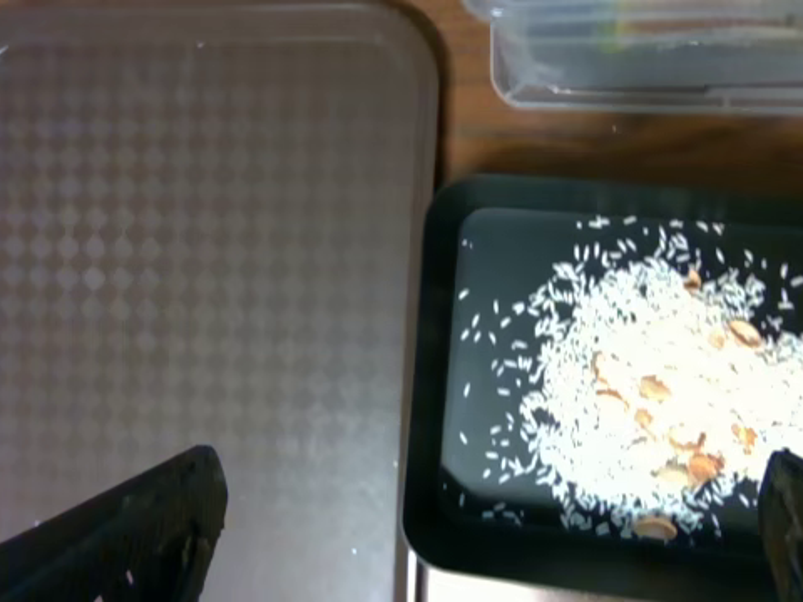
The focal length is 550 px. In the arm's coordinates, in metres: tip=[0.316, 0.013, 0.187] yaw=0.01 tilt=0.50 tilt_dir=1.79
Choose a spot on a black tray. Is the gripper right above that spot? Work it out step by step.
Black tray: pixel (541, 554)
Where the gripper would land: (527, 387)
Error right in the image: about 0.007 m
Error up in the image: about -0.083 m
Image right, in the arm's axes = (cos(yaw), sin(yaw)) = (cos(0.01), sin(0.01)) = (1.000, 0.010)
Image up, in the arm's axes = (-sin(yaw), cos(yaw)) = (-0.010, 1.000)
Move = error right * image right + error up * image up = 0.007 * (1.000, 0.010) + (-0.083) * (-0.010, 1.000) = (0.008, -0.083) m
Goal = tip + move = (0.316, 0.013) + (0.008, -0.083) = (0.324, -0.070) m
Distance to move = sqrt(0.008^2 + (-0.083)^2) = 0.083 m
Lined up (within 0.02 m)? 0.083 >= 0.02, so no
